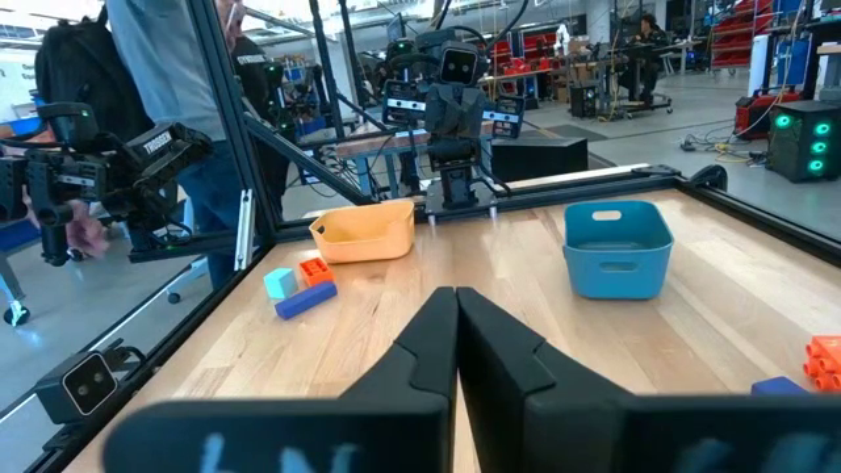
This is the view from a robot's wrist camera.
For the purple block @ (786,385), what's the left/right correction for the gripper? (in mm)
=> 245 mm right
How much farther forward along the approach axis is the purple block @ (786,385) than the fingertips? (in mm)
=> around 141 mm
Measure how far the blue-looking block @ (322,291) is from the gripper's fingertips. (in mm)
=> around 449 mm
How far above or below the gripper's pointing line does the purple block @ (786,385) sit in the in-hand camera? (in mm)
=> 146 mm down
